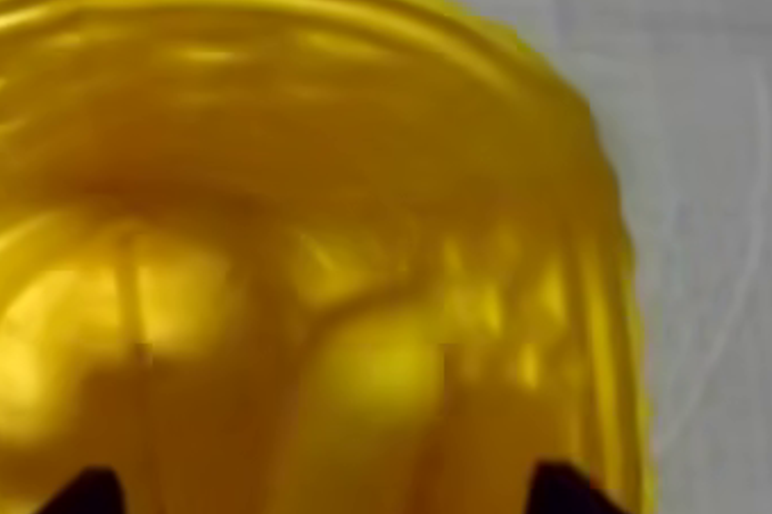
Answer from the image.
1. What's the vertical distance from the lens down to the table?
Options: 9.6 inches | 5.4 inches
9.6 inches
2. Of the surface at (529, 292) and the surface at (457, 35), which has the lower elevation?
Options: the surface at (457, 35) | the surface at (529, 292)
the surface at (529, 292)
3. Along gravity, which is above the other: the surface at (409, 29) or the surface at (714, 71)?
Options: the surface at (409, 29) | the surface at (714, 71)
the surface at (409, 29)
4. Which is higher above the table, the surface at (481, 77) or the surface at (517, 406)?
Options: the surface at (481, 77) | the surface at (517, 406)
the surface at (481, 77)
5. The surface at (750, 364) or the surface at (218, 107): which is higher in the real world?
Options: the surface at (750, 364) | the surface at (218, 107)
the surface at (218, 107)
